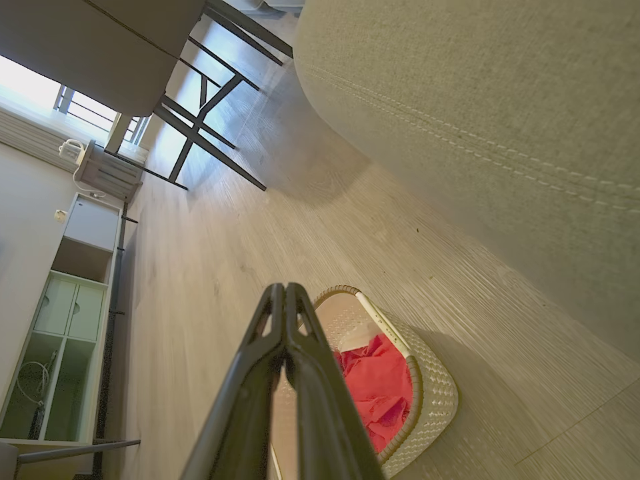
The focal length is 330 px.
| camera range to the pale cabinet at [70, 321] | 1591 mm |
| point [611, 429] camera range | 357 mm |
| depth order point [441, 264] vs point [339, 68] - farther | point [441, 264] |
